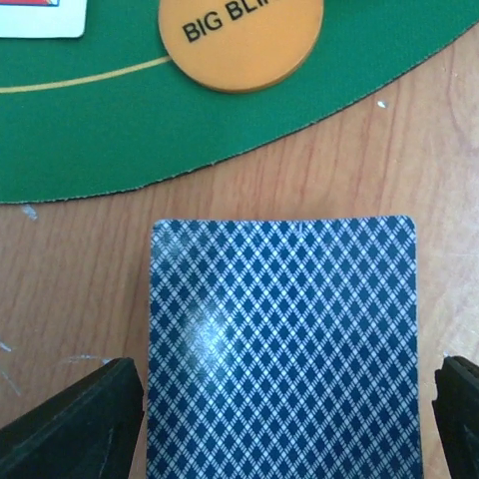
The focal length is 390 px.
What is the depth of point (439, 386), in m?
0.094
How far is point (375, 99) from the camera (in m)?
0.115
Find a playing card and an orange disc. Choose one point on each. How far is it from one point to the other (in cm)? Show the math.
Playing card: at (3, 19), depth ~ 12.1 cm
Orange disc: at (237, 45), depth ~ 11.3 cm
Gap in the image plane ~ 7.5 cm
Depth gap = 12.1 - 11.3 = 0.8 cm
Straight-line distance = sqrt(gap in the image plane**2 + depth gap**2) = sqrt(7.5**2 + 0.8**2) = 7.5 cm
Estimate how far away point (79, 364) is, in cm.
11.6
